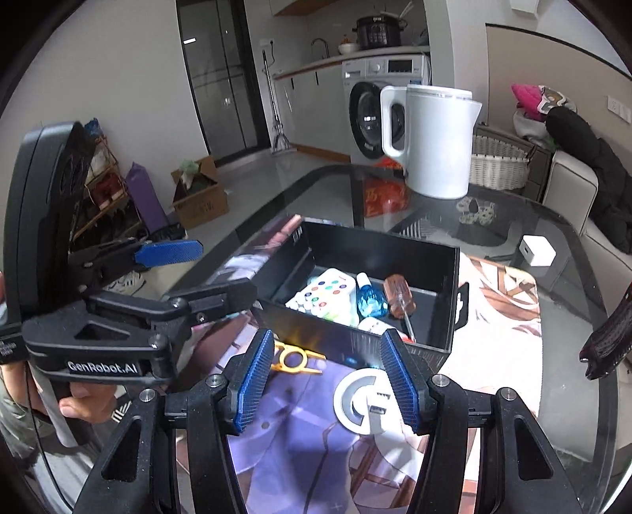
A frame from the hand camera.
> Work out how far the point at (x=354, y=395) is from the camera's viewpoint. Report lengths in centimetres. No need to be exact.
It's about 18 centimetres away.
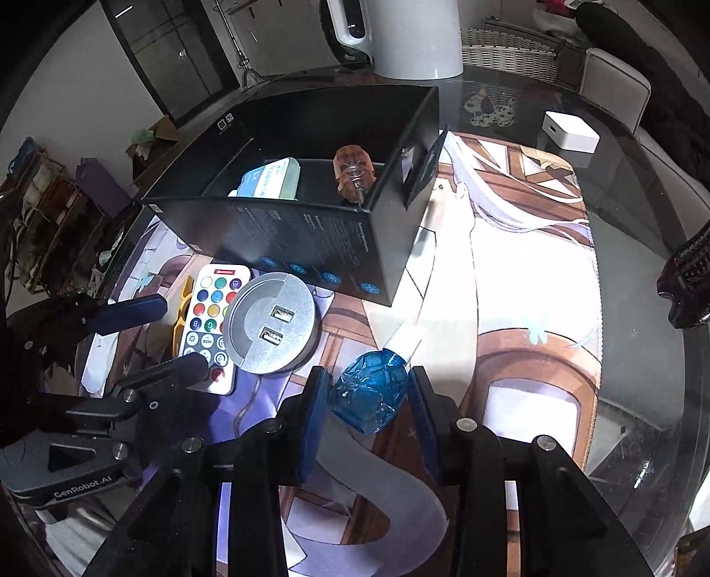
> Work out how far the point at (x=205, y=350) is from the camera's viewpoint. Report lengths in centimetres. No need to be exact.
It's about 14 centimetres away.
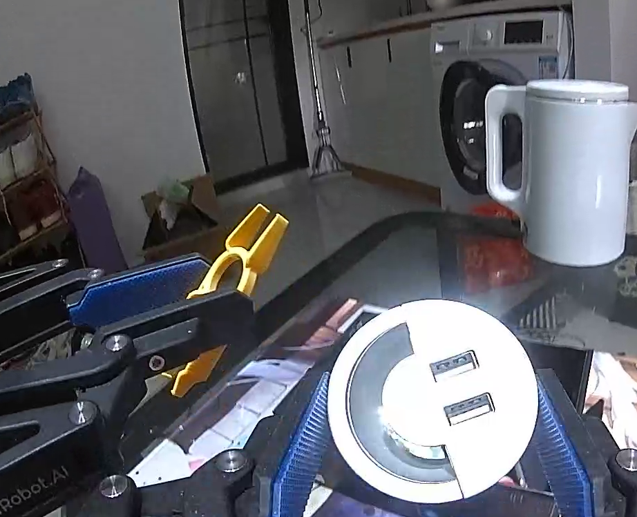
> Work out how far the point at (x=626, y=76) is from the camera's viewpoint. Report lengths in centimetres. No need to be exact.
It's about 94 centimetres away.
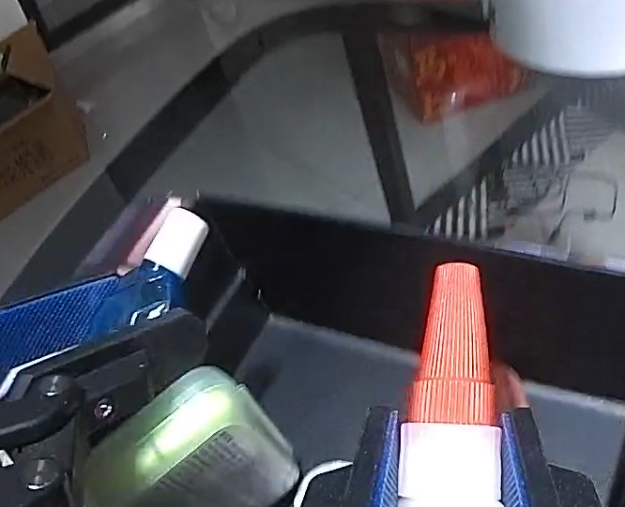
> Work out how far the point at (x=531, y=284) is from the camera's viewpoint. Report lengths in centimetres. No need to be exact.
It's about 16 centimetres away.
